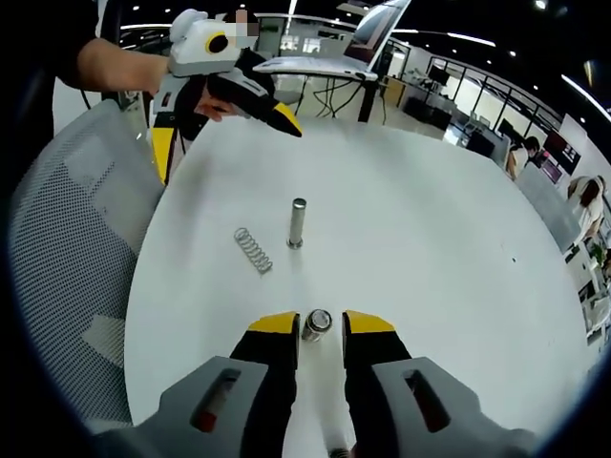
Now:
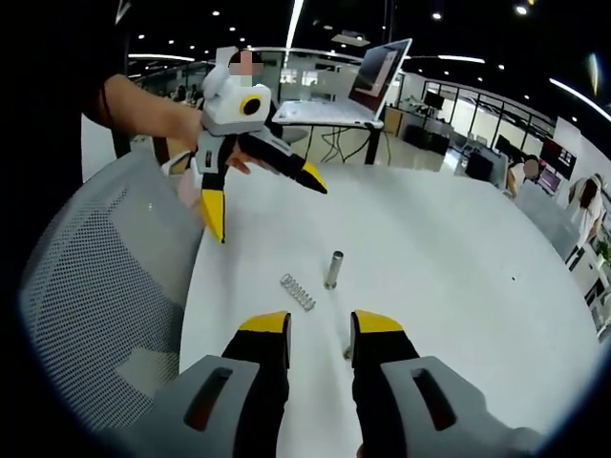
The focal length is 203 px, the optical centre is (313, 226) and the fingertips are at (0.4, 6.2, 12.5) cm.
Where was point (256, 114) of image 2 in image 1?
[224, 53]
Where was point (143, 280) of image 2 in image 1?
[107, 237]
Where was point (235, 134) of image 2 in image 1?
[201, 74]
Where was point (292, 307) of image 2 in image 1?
[246, 268]
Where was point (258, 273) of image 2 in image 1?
[214, 226]
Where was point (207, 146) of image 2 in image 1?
[168, 88]
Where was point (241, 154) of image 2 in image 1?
[211, 99]
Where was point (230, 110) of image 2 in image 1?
[194, 48]
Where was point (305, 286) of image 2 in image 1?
[263, 244]
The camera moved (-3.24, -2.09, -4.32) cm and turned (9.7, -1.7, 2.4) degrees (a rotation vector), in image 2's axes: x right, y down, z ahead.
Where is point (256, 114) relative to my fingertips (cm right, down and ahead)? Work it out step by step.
Same point in image 1: (224, 53)
Lens distortion: too large to triangulate
Depth ≈ 19.2 cm
Right of the camera ≈ -6.2 cm
Down from the camera ≈ -12.2 cm
Offset = (right, down, depth) - fingertips = (-6.2, -12.2, 19.2) - (0.4, 6.2, 12.5) = (-6.6, -18.4, 6.7) cm
Between the fingers? no
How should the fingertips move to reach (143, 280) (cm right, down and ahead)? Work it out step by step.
Same point in image 1: (107, 237)
Lens distortion: too large to triangulate
Depth ≈ 16.9 cm
Right of the camera ≈ -19.9 cm
Down from the camera ≈ 6.3 cm
Offset = (right, down, depth) - fingertips = (-19.9, 6.3, 16.9) - (0.4, 6.2, 12.5) = (-20.3, 0.1, 4.4) cm
Between the fingers? no
